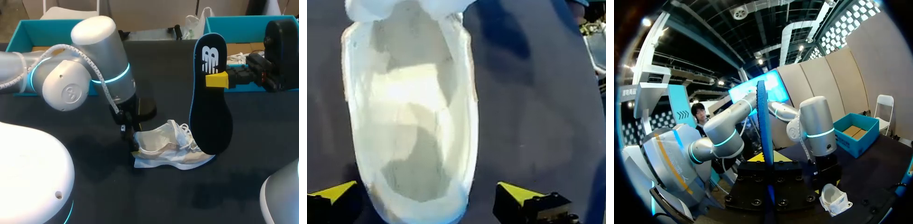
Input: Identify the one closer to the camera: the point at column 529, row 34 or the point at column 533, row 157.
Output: The point at column 533, row 157
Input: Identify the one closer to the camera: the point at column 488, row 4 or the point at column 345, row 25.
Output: The point at column 345, row 25
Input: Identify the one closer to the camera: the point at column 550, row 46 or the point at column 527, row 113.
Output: The point at column 527, row 113
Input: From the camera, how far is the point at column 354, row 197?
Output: ~88 mm
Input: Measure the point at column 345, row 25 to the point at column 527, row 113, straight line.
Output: ~274 mm
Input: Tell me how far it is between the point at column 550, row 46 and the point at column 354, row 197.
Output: ~344 mm
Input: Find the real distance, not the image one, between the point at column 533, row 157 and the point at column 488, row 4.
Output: ~242 mm
